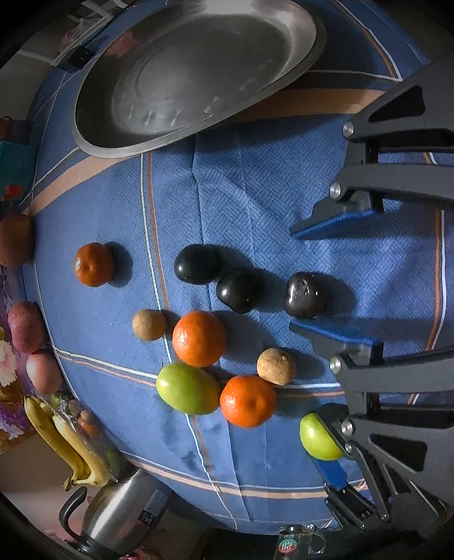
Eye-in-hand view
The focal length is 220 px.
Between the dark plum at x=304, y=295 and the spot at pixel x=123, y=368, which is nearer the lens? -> The dark plum at x=304, y=295 is closer to the camera.
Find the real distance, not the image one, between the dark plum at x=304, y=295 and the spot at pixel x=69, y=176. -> Around 251 millimeters.
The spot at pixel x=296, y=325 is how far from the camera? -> 113 millimeters.
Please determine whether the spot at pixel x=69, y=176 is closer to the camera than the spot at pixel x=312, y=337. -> No.
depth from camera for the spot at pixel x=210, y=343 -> Around 125 millimeters.
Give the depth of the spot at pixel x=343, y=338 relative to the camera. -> Its depth is about 76 millimeters.
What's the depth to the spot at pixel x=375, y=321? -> It's 123 millimeters away.
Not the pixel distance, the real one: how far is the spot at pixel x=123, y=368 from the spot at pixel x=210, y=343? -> About 131 millimeters apart.
